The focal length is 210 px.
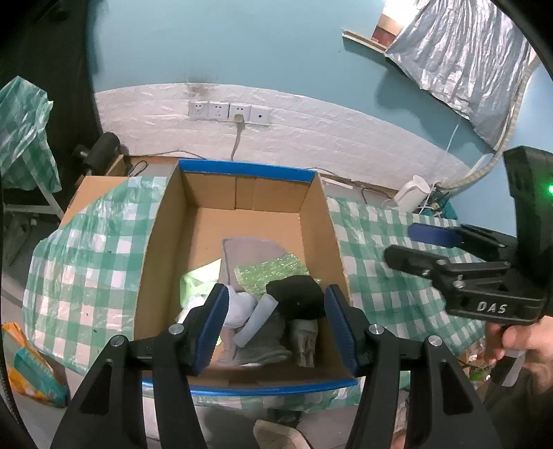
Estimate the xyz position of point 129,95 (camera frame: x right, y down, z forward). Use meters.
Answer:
(-0.622, -0.585, 0.600)

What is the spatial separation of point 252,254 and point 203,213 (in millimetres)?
133

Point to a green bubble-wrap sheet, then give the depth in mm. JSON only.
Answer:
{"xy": [273, 273], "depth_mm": 283}

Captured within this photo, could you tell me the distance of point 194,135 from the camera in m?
0.830

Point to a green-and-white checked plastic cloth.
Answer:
[86,249]

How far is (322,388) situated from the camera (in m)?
0.160

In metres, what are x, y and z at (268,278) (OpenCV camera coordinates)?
(-0.009, 0.060, 0.275)

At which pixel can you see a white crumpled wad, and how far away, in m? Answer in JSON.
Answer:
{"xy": [238, 307], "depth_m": 0.215}

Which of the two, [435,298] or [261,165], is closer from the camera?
[261,165]

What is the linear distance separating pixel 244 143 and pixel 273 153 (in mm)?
144

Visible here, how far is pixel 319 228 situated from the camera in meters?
0.315

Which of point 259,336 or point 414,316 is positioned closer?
point 259,336

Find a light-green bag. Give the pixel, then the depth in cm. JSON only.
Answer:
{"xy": [197, 280], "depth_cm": 29.3}

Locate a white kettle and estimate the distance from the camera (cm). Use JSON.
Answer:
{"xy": [413, 193], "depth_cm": 87.6}

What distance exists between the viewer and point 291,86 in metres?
0.663

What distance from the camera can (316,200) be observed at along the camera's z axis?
329 millimetres

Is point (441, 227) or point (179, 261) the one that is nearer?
point (441, 227)

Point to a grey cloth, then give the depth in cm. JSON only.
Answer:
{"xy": [263, 342], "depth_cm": 22.6}

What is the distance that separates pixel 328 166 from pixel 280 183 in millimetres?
749

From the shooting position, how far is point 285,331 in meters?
0.266

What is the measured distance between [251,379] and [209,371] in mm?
58

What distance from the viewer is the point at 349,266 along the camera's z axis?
14.17 inches

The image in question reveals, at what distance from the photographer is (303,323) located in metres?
0.257
